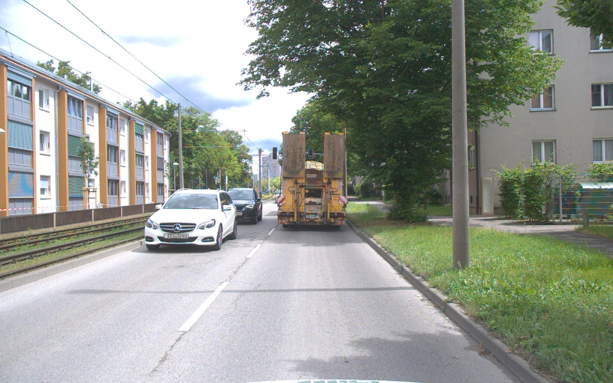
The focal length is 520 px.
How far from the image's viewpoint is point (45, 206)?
3261cm

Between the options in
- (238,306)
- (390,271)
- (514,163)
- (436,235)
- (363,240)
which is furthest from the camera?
(514,163)

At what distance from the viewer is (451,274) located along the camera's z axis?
783cm

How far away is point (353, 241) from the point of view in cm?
1566

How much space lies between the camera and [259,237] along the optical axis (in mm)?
16986

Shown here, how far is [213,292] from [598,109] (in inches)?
940

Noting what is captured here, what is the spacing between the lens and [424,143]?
64.4 feet

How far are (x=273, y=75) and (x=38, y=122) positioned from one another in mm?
17436

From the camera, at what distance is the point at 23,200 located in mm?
29349

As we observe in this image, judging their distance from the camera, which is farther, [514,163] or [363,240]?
[514,163]

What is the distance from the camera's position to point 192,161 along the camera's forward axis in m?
63.1

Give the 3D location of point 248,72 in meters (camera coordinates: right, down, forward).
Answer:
(-2.66, -5.23, 23.84)

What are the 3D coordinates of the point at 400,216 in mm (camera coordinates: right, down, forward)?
(3842, 957, 21068)

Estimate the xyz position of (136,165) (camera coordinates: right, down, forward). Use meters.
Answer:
(-15.76, -2.34, 48.10)

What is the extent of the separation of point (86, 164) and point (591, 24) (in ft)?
105

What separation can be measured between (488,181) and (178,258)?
18495 mm

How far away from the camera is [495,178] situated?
25.1 metres

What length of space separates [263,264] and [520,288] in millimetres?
5893

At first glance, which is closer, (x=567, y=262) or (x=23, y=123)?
(x=567, y=262)

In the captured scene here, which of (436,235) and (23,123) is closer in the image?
(436,235)

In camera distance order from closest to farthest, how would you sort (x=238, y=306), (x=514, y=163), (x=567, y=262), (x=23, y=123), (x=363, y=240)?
1. (x=238, y=306)
2. (x=567, y=262)
3. (x=363, y=240)
4. (x=514, y=163)
5. (x=23, y=123)

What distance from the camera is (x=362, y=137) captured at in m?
21.4

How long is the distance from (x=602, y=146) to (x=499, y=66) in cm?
1144
